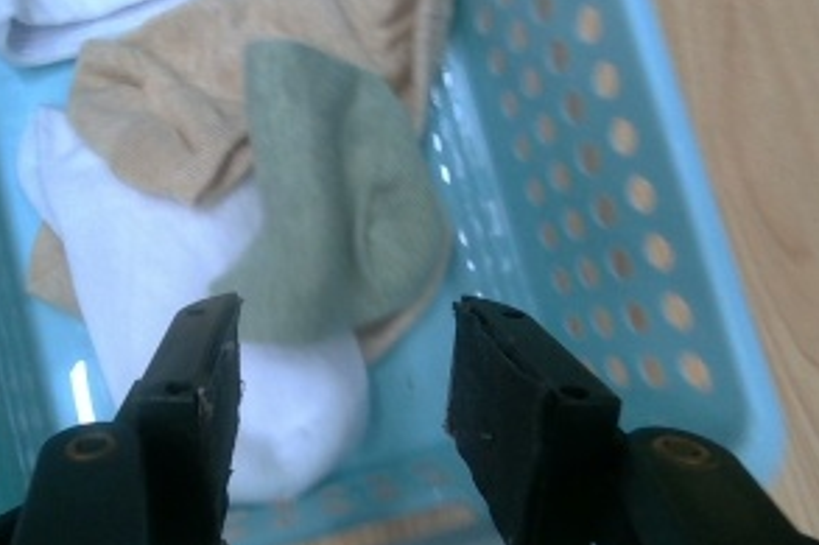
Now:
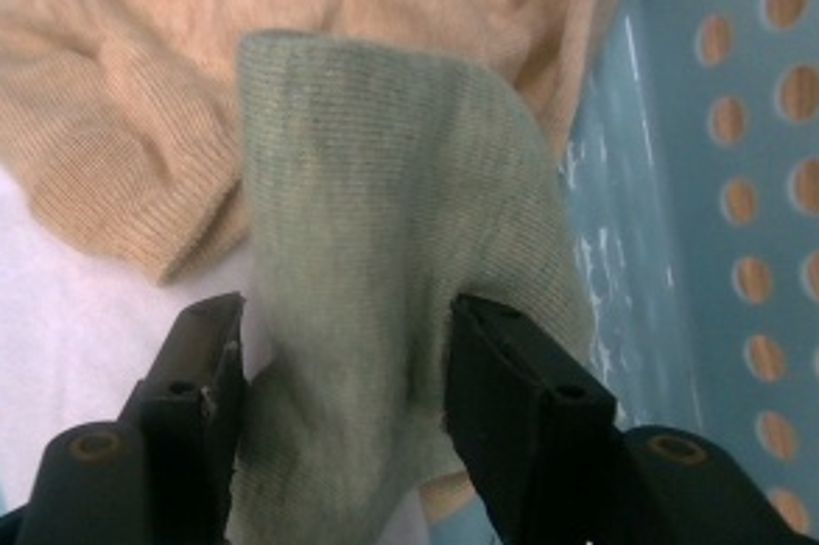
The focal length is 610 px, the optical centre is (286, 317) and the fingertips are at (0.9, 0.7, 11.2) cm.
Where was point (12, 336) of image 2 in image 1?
[98, 247]
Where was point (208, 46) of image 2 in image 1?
[209, 78]
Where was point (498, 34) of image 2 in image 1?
[380, 66]
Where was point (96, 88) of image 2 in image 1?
[143, 104]
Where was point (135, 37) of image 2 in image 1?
[166, 75]
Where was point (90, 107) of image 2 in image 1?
[142, 114]
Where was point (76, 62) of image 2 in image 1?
[130, 91]
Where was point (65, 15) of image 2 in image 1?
[124, 63]
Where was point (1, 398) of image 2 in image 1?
[93, 285]
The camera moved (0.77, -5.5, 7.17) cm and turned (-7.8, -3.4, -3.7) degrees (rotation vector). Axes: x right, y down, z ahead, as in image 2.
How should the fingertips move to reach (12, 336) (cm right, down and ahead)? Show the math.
In image 1: (98, 247)
Lens distortion: small
With the camera's turn undone = (98, 247) rotated by (7.8, 3.4, 3.7) degrees = (140, 152)
Parallax in y = 152 − 336 = -184 px
Pixels from centre = 152 − 317 = -165 px
Depth = (focal length × move down − pixels from centre × move ahead) / parallax = (610 × (-5.5) − (-165) × 7.17) / (-184) = (-3355 − (-1183.05)) / (-184) = -2171.95 / (-184) = 11.8 cm
Right of the camera = (x − centre x) × depth / focal length = (12 − 286) × 11.8 / 610 = -5.3 cm
Down from the camera = (y − centre y) × depth / focal length = (336 − 317) × 11.8 / 610 = 0.4 cm
Offset = (right, down, depth) − fingertips = (-5.3, 0.4, 11.8) − (0.9, 0.7, 11.2) = (-6.2, -0.3, 0.6) cm
Between the fingers? no
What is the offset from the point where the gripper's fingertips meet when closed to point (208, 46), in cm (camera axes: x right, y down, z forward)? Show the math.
In image 1: (209, 78)
Lens distortion: small
With the camera's turn undone = (209, 78) rotated by (7.8, 3.4, 3.7) degrees = (261, -26)
Parallax in y = -26 − 46 = -72 px
Pixels from centre = -26 − 317 = -343 px
Depth = (focal length × move down − pixels from centre × move ahead) / parallax = (610 × (-5.5) − (-343) × 7.17) / (-72) = (-3355 − (-2459.31)) / (-72) = -895.69 / (-72) = 12.4 cm
Right of the camera = (x − centre x) × depth / focal length = (208 − 286) × 12.4 / 610 = -1.6 cm
Down from the camera = (y − centre y) × depth / focal length = (46 − 317) × 12.4 / 610 = -5.5 cm
Offset = (right, down, depth) − fingertips = (-1.6, -5.5, 12.4) − (0.9, 0.7, 11.2) = (-2.5, -6.2, 1.2) cm
Between the fingers? no
